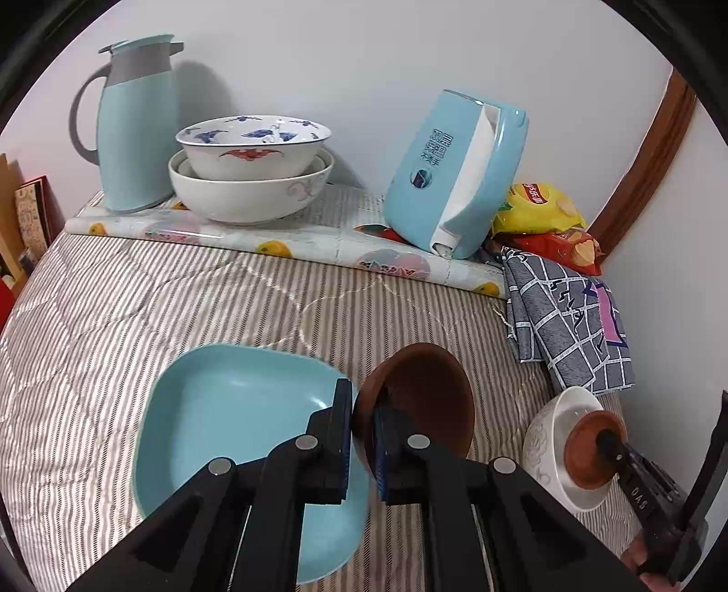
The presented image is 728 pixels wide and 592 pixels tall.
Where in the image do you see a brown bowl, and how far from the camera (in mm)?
[422, 396], 135 mm

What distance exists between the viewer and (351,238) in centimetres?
28.6

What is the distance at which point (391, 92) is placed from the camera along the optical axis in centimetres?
29.8

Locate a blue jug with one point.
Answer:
[131, 131]

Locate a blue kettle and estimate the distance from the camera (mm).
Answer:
(459, 172), 252 mm

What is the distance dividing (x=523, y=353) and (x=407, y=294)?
0.485 ft

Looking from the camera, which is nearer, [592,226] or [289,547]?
[289,547]

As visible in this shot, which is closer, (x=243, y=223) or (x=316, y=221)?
(x=243, y=223)

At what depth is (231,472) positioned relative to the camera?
61 millimetres

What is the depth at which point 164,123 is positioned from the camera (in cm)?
21.9

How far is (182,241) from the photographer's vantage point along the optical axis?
251mm

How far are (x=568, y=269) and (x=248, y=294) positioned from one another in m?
0.393

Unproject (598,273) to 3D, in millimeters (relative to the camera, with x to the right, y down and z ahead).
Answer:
(339, -61, 287)

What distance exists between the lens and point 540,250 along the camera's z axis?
1.165ft

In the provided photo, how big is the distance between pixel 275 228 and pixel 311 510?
26.3cm

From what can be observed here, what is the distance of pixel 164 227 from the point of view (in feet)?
0.793

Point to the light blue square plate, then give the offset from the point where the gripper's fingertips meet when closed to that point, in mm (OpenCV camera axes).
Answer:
(228, 427), offset (-89, 40, 34)

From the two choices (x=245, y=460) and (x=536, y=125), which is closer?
(x=245, y=460)

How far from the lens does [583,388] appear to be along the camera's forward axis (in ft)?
0.675

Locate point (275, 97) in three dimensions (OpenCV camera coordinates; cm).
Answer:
(-11.9, -30.9, 29.3)

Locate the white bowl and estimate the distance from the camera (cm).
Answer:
(550, 437), 16.7 cm

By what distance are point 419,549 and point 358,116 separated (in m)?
0.494
